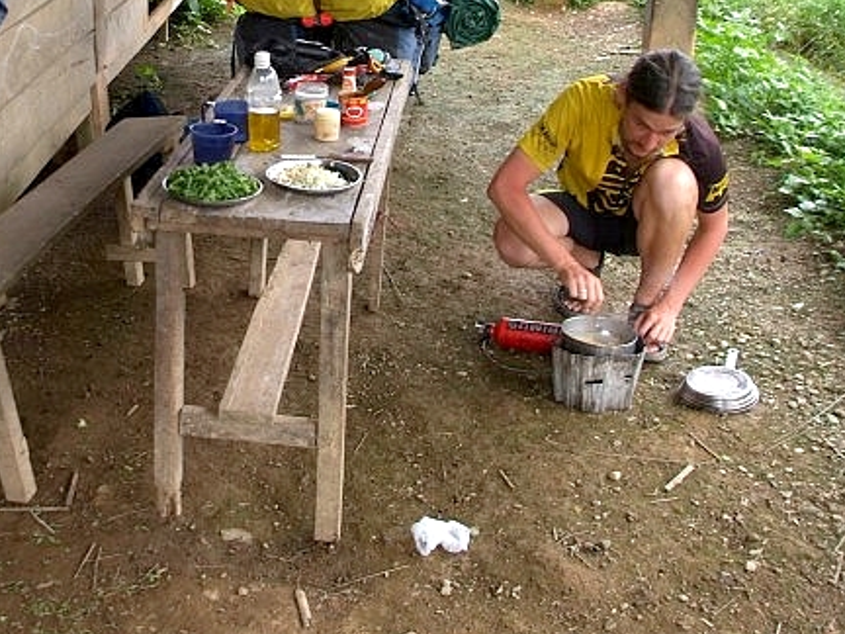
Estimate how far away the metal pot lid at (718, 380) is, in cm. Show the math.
Endpoints: (682, 404), (746, 372)
Actual size ≈ 24.0 cm
Apparent size = √((746 − 682)² + (404 − 372)²) = 72 px
Focal length ≈ 1160 px
Depth = focal length × actual size / apparent size = 1160 × 24.0 / 72 = 386.7 cm
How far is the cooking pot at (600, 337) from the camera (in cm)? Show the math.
Endpoints: (558, 341), (641, 341)
Actual size ≈ 27.7 cm
Apparent size = 641 − 558 = 83 px
Depth = focal length × actual size / apparent size = 1160 × 27.7 / 83 = 387.1 cm
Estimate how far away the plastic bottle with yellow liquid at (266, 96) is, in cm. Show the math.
Endpoints: (264, 50), (264, 154)
Actual size ≈ 31.5 cm
Apparent size = 154 − 50 = 104 px
Depth = focal length × actual size / apparent size = 1160 × 31.5 / 104 = 351.3 cm
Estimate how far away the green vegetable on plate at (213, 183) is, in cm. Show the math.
Endpoints: (165, 190), (260, 181)
Actual size ≈ 25.6 cm
Apparent size = √((260 − 165)² + (190 − 181)²) = 95 px
Depth = focal length × actual size / apparent size = 1160 × 25.6 / 95 = 312.6 cm
